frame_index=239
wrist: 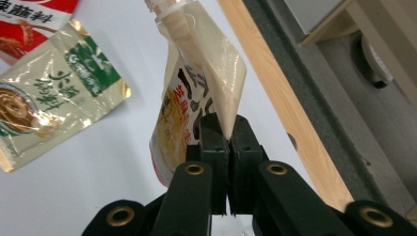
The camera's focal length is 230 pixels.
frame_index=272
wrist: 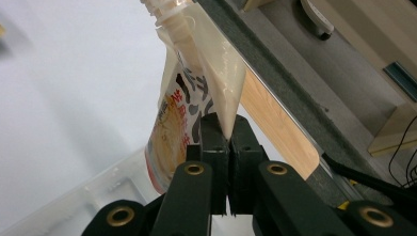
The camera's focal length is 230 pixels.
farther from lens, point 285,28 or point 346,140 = Point 285,28.
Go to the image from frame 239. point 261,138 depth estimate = 408 mm.
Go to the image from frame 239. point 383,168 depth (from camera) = 1379 mm.
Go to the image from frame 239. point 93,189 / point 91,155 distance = 45 mm.
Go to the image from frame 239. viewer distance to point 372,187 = 1298 mm.
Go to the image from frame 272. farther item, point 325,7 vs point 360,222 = Point 325,7.
